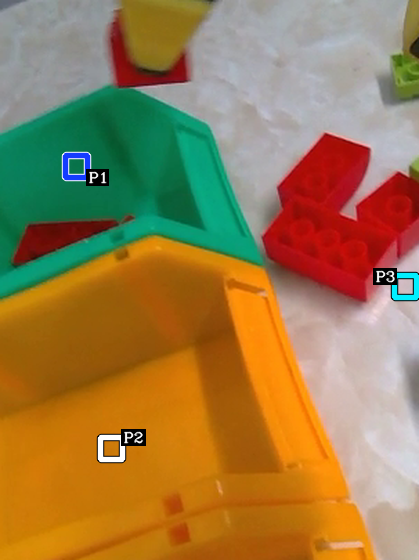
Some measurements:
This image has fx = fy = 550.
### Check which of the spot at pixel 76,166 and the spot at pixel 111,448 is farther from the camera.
spot at pixel 76,166

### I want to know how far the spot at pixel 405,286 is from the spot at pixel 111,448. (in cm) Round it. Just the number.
17

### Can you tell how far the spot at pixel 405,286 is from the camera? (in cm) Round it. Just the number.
28

